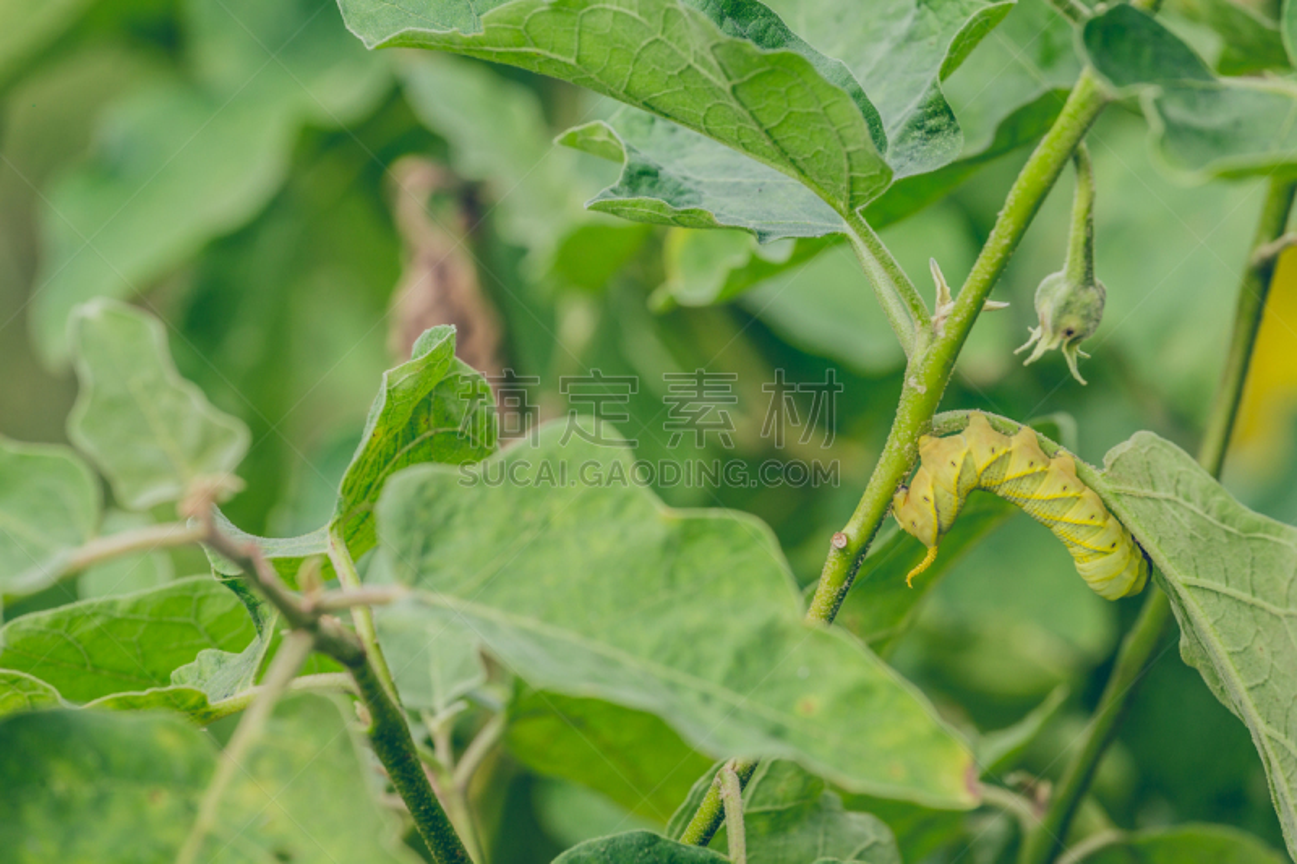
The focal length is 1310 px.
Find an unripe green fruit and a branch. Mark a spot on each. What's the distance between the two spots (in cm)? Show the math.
Unripe green fruit: at (1072, 284), depth ≈ 33.2 cm
Branch: at (934, 378), depth ≈ 31.1 cm
Gap across the image ≈ 4.6 cm
Depth gap = 33.2 − 31.1 = 2.1 cm
Straight-line distance = √(gap across the image² + depth gap²) = √(4.6² + 2.1²) = 5.1 cm
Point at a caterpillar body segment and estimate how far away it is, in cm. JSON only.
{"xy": [1025, 491], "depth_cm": 38.3}
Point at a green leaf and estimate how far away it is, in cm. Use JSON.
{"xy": [660, 615], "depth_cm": 27.1}
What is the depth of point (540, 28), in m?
0.302
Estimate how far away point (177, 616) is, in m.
0.361
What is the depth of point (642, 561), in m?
0.275
